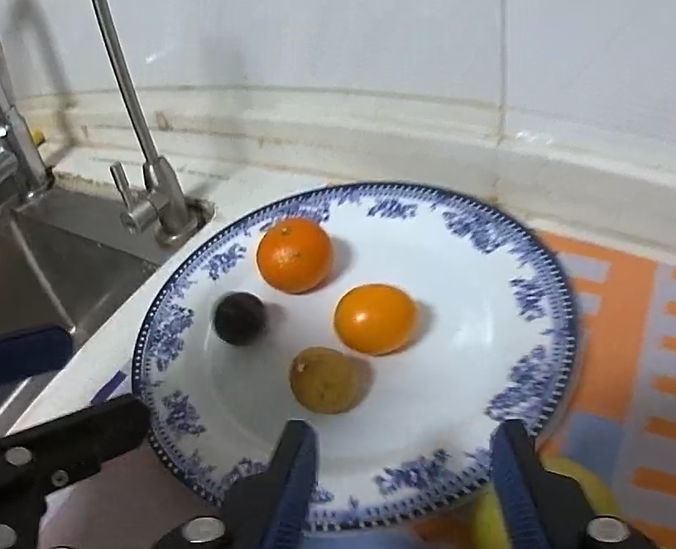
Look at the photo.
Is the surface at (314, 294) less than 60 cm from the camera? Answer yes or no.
Yes.

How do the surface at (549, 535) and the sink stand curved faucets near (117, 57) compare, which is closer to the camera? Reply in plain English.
It looks like the surface at (549, 535) is nearer.

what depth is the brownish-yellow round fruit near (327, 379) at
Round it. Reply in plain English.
The depth is 21 cm.

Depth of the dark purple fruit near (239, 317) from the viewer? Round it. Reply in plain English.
It's 25 cm away.

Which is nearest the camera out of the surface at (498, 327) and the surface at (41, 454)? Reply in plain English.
The surface at (41, 454) is in front.

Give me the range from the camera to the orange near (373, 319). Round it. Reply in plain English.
About 22 cm from the camera.

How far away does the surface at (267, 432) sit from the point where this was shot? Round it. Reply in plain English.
21 cm or so.

